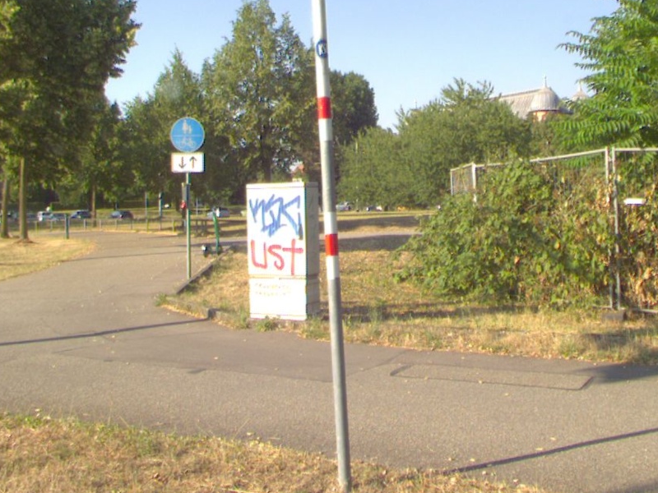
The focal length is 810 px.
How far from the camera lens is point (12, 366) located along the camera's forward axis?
7574 mm

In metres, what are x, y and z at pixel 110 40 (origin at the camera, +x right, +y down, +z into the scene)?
(-4.87, -4.43, 18.05)

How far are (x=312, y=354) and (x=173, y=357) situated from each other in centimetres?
131

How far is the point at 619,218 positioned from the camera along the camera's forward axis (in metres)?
9.14

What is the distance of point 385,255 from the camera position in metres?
19.9

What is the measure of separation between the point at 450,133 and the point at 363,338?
5216 centimetres

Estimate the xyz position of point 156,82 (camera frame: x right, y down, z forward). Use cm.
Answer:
(-914, -841, 4306)

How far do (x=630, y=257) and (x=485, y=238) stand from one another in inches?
102

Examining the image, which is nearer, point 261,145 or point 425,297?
point 425,297

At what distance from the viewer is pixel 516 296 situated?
37.1 ft

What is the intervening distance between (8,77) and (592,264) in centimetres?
1785

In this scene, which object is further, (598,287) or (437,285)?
(437,285)

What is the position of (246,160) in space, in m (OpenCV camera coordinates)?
(-3.05, -3.07, 30.00)

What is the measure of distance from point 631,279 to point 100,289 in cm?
870

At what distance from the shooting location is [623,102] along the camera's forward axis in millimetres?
10284

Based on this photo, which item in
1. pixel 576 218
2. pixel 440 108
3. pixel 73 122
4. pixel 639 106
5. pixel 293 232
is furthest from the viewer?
pixel 440 108

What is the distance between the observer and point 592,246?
374 inches

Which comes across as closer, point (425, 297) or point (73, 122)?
point (425, 297)

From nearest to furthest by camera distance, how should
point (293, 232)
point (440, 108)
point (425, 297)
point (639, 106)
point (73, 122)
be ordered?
1. point (293, 232)
2. point (639, 106)
3. point (425, 297)
4. point (73, 122)
5. point (440, 108)

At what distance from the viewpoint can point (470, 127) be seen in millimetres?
59843

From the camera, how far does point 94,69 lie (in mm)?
17609

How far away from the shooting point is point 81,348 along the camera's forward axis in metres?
8.34

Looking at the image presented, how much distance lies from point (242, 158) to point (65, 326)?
2348cm
